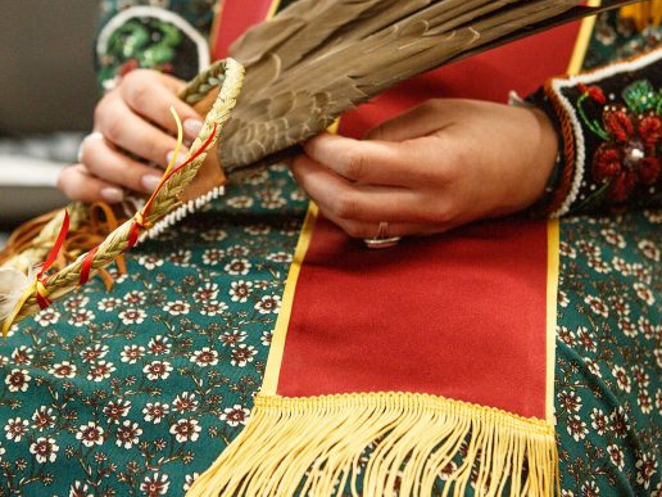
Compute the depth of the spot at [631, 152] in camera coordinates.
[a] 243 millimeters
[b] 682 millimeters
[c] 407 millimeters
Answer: [b] 682 millimeters
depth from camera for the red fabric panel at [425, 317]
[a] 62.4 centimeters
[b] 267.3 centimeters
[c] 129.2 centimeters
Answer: [a] 62.4 centimeters
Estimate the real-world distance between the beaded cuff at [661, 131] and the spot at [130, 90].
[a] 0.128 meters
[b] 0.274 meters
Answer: [b] 0.274 meters
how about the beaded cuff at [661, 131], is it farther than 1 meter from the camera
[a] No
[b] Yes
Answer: [a] No
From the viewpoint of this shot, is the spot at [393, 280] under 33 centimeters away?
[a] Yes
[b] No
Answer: [b] No
